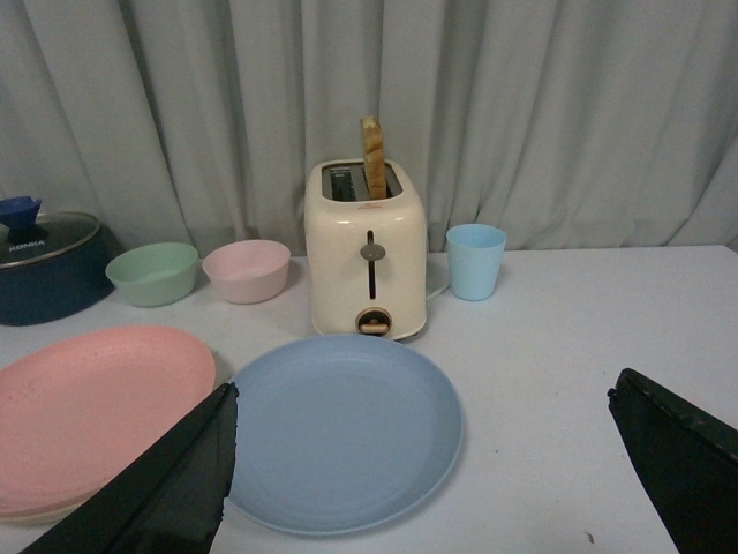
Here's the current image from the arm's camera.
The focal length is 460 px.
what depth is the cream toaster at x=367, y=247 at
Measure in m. ~0.445 m.
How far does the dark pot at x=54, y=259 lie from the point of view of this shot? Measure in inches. ~22.1 in.
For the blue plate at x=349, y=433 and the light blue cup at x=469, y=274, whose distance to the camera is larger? The light blue cup.
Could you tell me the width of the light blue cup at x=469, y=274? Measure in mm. ~65 mm.
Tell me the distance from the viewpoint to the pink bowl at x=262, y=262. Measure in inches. ~26.9 in.
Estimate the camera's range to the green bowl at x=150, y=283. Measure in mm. ~585 mm.
